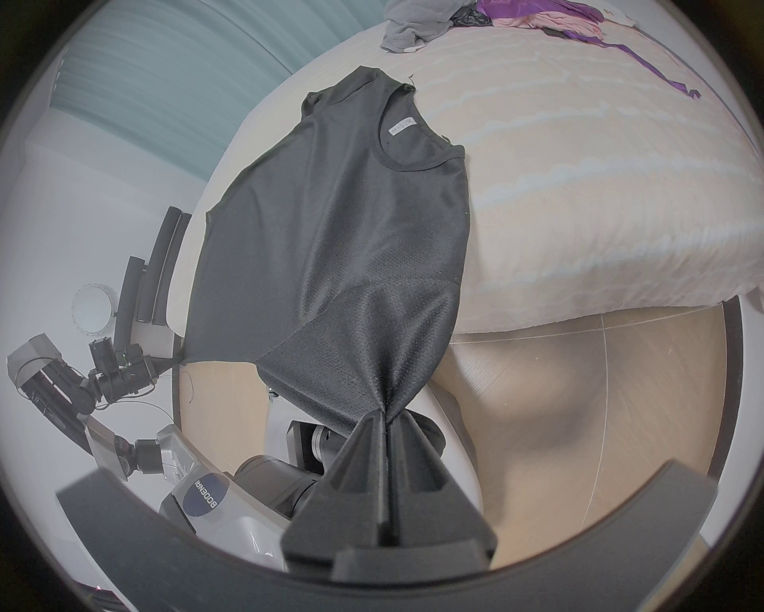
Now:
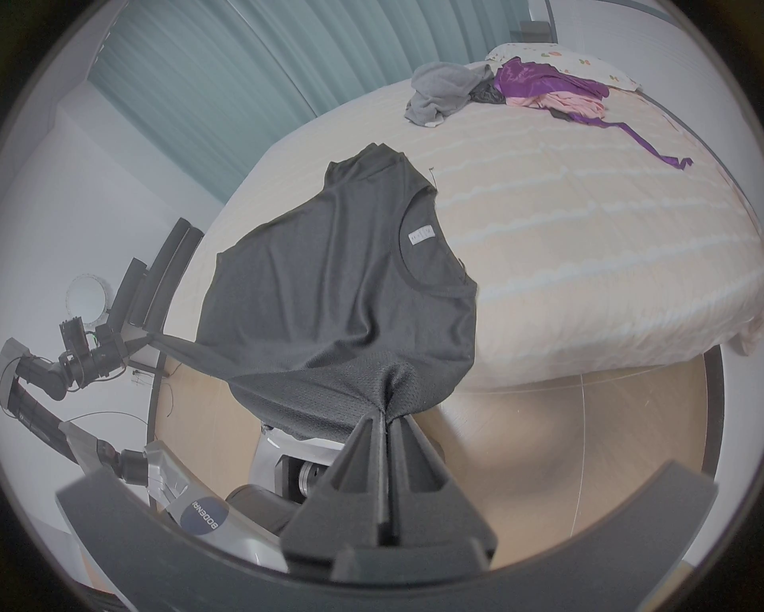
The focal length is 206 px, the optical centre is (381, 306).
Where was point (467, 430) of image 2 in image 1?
[482, 381]
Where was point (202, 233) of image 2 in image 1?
[191, 215]
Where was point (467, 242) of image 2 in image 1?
[462, 144]
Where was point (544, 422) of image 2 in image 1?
[565, 370]
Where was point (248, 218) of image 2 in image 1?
[229, 184]
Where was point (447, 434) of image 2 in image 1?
[462, 386]
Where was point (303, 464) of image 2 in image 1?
[315, 428]
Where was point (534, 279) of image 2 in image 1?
[553, 176]
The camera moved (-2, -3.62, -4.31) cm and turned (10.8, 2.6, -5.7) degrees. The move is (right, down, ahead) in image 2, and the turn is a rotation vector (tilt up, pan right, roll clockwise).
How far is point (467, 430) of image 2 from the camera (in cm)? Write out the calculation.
Same point in image 1: (482, 381)
Lens distortion: too large to triangulate
Depth ≈ 47.3 cm
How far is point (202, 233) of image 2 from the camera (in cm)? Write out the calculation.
Same point in image 1: (191, 215)
Lens distortion: too large to triangulate
Depth ≈ 182.8 cm
